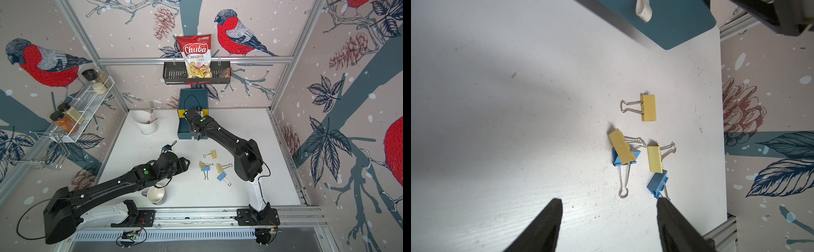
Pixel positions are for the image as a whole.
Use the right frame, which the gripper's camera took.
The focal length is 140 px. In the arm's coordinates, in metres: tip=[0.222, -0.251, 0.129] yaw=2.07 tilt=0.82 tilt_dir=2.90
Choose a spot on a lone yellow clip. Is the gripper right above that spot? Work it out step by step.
Lone yellow clip: at (648, 108)
Where the gripper would land: (558, 171)
Offset right in the picture ≈ 0.171 m
Offset up in the picture ≈ 0.099 m
Picture right, in the arm's axes = (cos(yaw), sin(yaw)) = (cos(2.07), sin(2.07)) = (-0.479, 0.878)
Picture up, in the arm's axes = (-sin(yaw), cos(yaw)) = (-0.878, -0.479)
Move = offset right · picture right + offset up · picture up = 0.171 · (-0.479, 0.878) + 0.099 · (-0.878, -0.479) = (-0.169, 0.103) m
Target = tip + move = (0.222, -0.251) + (-0.169, 0.103) = (0.053, -0.148) m
Distance to move = √((-0.169)² + 0.103²) = 0.198 m
Lined up (within 0.02 m)? 0.198 ≥ 0.02, so no
